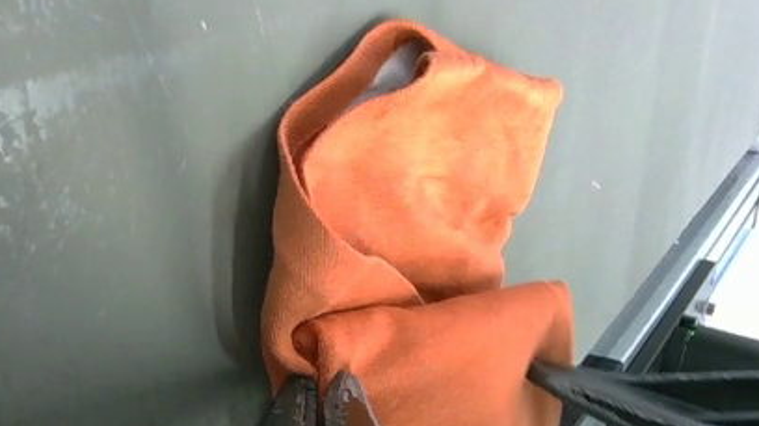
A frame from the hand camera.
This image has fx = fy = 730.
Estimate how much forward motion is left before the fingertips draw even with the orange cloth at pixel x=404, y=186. It's 3.6 cm.
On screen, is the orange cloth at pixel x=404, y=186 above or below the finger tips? The orange cloth at pixel x=404, y=186 appears above the finger tips in the 2D image.
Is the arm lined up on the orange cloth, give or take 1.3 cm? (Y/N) N.
